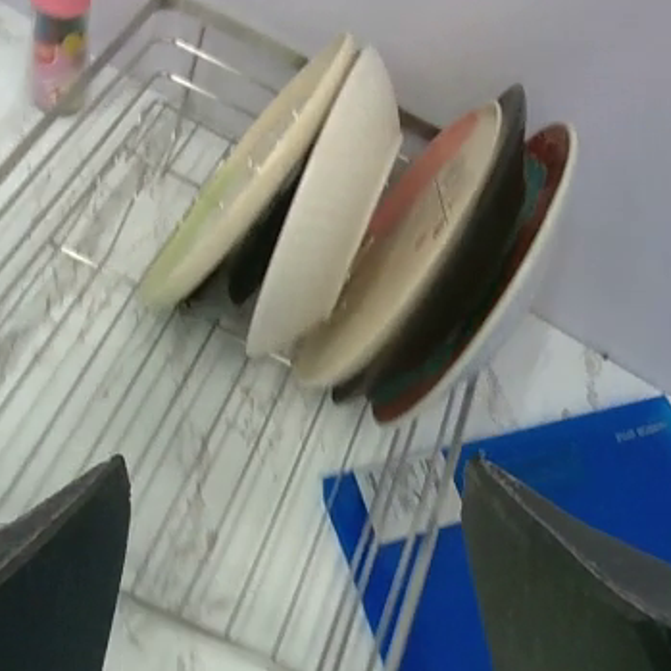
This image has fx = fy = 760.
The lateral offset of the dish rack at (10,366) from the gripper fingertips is 188 millimetres to the left.
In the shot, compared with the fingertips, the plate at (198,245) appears higher.
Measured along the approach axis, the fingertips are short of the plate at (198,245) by 226 millimetres.
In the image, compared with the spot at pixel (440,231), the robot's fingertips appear lower.
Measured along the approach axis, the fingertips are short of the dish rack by 244 millimetres.
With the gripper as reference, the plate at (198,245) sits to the left.
